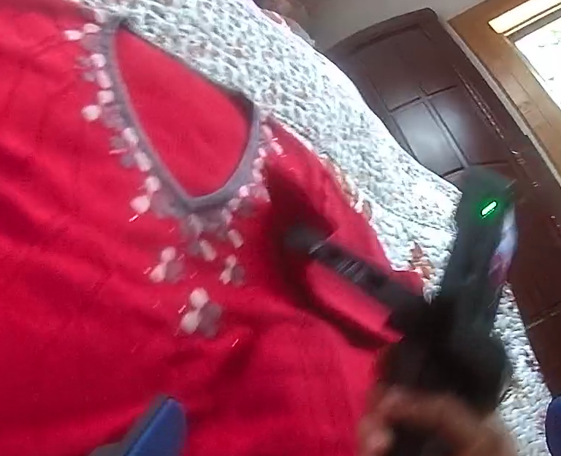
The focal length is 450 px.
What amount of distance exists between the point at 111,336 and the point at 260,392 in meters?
0.10

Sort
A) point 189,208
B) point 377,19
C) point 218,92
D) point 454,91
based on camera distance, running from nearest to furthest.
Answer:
point 189,208, point 218,92, point 454,91, point 377,19

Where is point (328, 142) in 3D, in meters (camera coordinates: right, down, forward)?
(0.055, -0.102, 0.528)

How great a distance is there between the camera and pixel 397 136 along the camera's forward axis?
4.926 ft

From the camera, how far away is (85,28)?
0.28m

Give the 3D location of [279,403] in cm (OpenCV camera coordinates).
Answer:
(-0.3, 11.0, 26.7)

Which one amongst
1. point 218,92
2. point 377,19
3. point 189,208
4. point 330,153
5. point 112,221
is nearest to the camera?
point 112,221

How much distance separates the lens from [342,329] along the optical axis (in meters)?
0.38

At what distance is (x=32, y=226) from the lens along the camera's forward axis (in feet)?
0.64

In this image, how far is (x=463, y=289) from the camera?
19.6 cm

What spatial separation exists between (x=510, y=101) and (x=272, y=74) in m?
1.32

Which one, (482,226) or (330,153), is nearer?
(482,226)

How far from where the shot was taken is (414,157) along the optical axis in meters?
1.45

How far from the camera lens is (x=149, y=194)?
10.77 inches

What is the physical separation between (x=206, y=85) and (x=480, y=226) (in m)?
0.27

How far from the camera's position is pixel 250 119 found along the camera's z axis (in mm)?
405

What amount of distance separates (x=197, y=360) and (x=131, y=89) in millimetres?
192

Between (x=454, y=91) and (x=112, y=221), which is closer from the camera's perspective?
(x=112, y=221)

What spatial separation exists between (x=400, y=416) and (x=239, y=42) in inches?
15.63

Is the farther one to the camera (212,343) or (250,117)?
(250,117)

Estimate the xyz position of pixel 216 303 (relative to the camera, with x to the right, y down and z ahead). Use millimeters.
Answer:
(-40, 46, 272)

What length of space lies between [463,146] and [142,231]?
1.37 metres

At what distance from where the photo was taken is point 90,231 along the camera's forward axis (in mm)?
223
